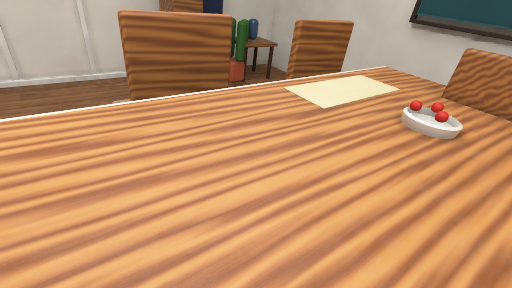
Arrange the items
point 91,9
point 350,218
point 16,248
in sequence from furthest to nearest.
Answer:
point 91,9 → point 350,218 → point 16,248

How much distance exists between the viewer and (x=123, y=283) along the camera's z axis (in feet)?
1.025

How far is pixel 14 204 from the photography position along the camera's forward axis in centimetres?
39.2

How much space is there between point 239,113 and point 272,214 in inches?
14.99

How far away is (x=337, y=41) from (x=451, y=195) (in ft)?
3.597

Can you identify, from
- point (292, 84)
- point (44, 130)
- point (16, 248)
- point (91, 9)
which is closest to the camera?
point (16, 248)

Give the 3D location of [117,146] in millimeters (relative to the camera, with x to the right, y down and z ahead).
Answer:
(-289, 5, 546)

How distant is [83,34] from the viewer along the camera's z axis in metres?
2.560

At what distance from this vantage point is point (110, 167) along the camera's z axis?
48.7 cm

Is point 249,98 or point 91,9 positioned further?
point 91,9

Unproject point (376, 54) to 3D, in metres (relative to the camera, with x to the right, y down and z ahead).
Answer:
(1.257, -0.934, 2.730)

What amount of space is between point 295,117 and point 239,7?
3163 mm

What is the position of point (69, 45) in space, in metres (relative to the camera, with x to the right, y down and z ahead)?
(-1.818, -0.960, 2.551)

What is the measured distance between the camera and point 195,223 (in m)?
0.400

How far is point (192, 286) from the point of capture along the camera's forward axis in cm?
31.9

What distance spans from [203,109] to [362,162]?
441mm

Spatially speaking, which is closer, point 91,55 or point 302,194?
point 302,194

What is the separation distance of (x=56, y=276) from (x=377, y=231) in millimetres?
451

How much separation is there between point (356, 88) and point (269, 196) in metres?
0.769

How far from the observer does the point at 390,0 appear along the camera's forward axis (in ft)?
8.206

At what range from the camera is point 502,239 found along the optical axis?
1.453 ft

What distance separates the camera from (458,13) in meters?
2.067

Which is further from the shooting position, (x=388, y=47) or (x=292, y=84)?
(x=388, y=47)
